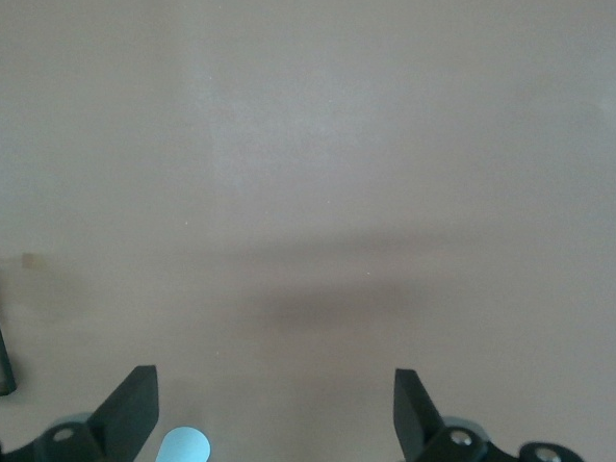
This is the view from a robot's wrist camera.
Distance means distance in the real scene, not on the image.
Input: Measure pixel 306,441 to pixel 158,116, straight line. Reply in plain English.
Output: Close to 531 mm.
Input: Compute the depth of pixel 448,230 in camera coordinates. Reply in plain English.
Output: Estimated at 574 mm.
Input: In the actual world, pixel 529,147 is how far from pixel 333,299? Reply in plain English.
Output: approx 348 mm
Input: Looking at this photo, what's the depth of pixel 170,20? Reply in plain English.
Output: 539 mm from the camera.
